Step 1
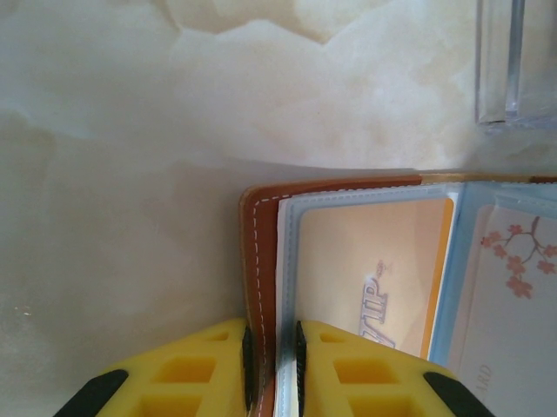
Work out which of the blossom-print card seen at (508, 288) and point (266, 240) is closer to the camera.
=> point (266, 240)
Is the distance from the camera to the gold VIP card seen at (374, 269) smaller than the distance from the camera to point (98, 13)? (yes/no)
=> no
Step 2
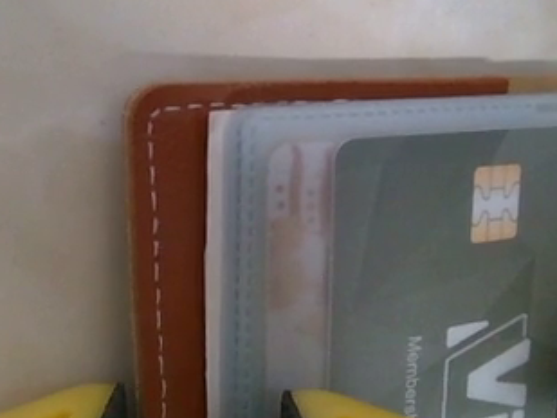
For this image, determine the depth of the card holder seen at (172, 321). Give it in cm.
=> 8.9
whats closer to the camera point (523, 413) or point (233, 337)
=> point (233, 337)
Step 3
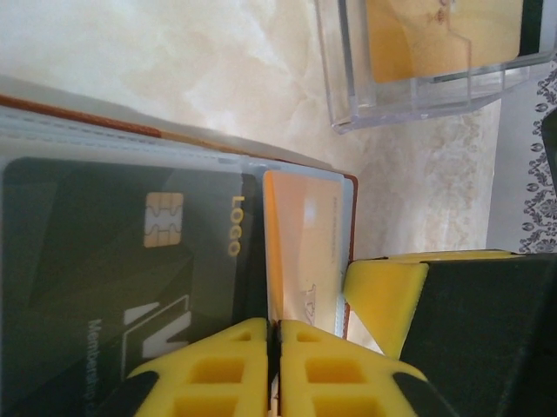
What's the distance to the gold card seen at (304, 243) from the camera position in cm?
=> 11.2
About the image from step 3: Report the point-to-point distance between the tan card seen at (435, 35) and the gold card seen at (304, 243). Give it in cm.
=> 9.8
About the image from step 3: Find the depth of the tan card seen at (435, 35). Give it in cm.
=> 13.2
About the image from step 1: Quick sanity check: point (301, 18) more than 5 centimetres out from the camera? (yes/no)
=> yes
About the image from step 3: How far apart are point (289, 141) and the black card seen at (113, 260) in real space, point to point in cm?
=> 7.2
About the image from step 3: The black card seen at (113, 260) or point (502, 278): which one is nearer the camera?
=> black card seen at (113, 260)
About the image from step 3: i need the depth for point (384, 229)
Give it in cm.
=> 18.8
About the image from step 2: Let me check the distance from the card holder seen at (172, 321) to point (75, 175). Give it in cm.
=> 2.2
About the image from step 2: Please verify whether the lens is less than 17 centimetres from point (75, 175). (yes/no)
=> yes
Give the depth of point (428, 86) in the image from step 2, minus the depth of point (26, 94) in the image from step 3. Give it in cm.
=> 4.5
